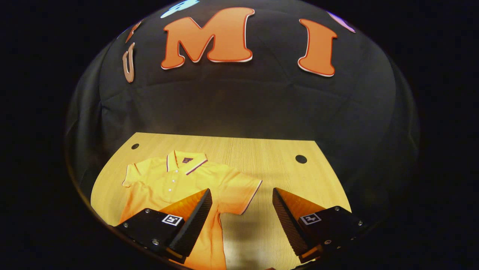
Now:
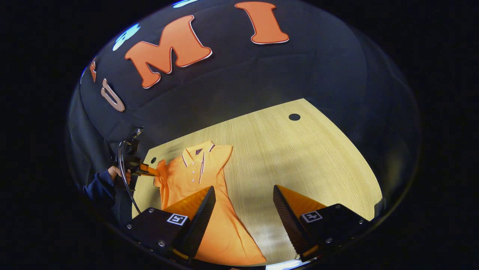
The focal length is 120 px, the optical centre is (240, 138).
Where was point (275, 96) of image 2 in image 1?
[290, 129]
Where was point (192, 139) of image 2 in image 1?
[185, 143]
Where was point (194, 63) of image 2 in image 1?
[226, 62]
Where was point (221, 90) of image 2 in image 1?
[239, 103]
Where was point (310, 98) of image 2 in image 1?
[320, 142]
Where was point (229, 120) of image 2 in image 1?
[232, 137]
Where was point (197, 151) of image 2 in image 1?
[185, 159]
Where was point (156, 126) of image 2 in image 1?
[154, 114]
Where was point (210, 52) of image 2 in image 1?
[249, 57]
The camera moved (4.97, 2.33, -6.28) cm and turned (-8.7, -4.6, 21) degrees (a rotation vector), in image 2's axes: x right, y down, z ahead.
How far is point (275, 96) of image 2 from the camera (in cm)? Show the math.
Same point in image 1: (290, 129)
Lens distortion: too large to triangulate
Depth by eye ~ 53.4 cm
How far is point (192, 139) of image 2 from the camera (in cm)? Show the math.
Same point in image 1: (185, 143)
Lens distortion: small
With the camera's turn undone = (185, 143) rotated by (8.7, 4.6, -21) degrees = (198, 142)
Disparity in x = 198 - 192 = 6 px, too small to triangulate
Depth by eye ~ 61.9 cm
